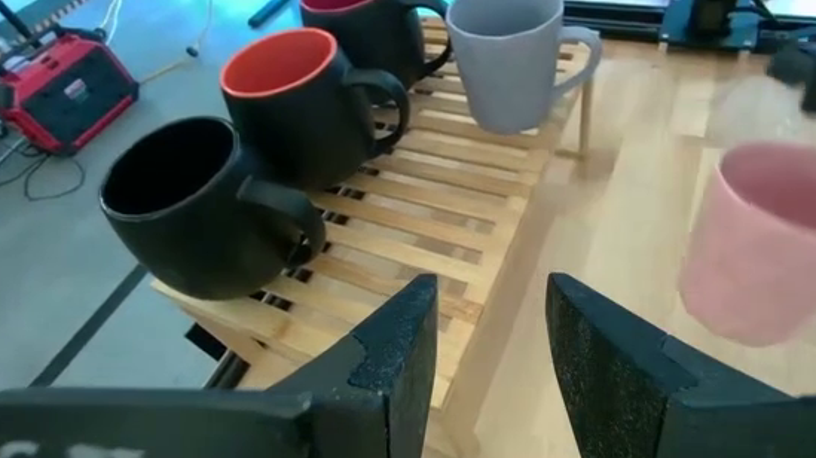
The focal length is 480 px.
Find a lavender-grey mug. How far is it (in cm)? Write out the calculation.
Pixel: (509, 54)
Endpoints: (465, 91), (562, 1)
Apparent size = sqrt((562 - 465)**2 + (91 - 1)**2) = 132 px
Actual size ~ 9.8 cm
Depth = focal length * actual size / apparent size = 480 * 9.8 / 132 = 35.6 cm
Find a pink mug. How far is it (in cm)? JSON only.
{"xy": [784, 240], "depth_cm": 22.9}
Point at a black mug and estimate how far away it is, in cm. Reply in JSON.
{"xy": [189, 210], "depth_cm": 26.8}
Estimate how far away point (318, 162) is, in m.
0.36
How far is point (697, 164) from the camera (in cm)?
57.5
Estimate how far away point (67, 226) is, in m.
1.96
